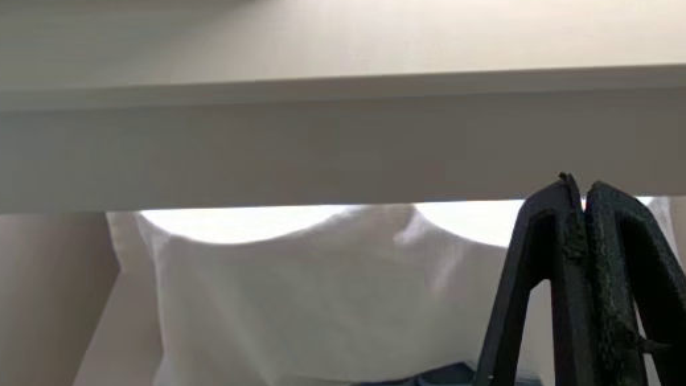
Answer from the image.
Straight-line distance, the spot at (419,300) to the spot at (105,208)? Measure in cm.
I get 28.8 centimetres.
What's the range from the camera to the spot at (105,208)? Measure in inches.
Somewhere near 21.8 inches.
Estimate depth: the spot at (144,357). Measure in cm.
Looks like 98.6 centimetres.
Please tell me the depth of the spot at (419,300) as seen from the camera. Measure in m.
Its depth is about 0.740 metres.
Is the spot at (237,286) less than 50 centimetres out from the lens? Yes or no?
no
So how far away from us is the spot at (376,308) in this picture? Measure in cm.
I'd say 76.4 centimetres.
